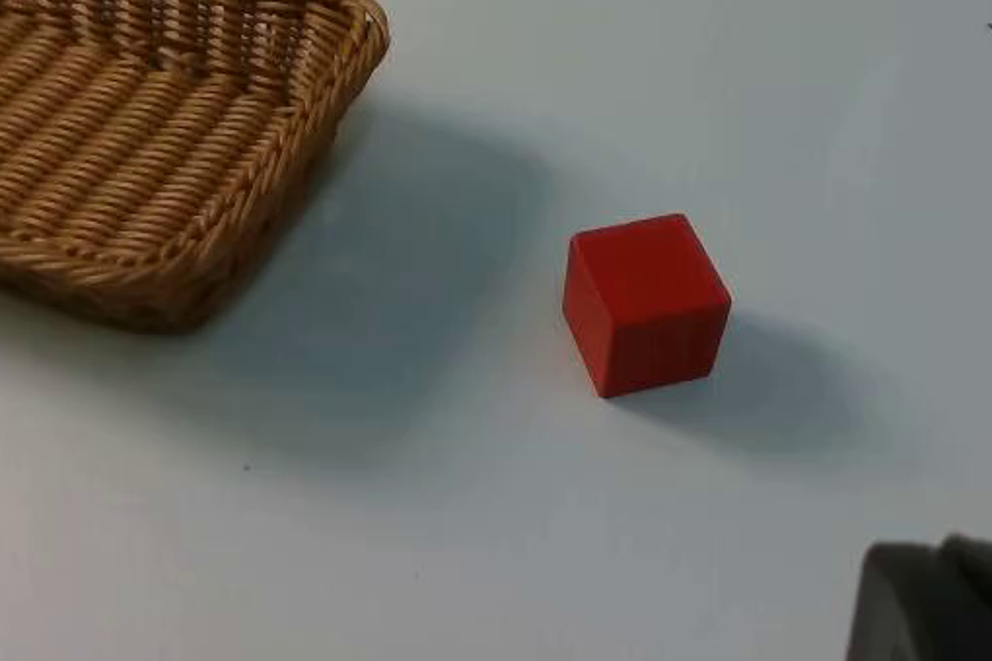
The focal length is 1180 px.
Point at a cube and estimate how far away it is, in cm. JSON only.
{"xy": [646, 304], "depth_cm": 45.0}
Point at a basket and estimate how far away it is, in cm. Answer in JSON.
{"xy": [104, 98], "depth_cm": 57.9}
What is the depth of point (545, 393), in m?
0.485
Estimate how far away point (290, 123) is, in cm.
50.0
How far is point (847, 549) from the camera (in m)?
0.442
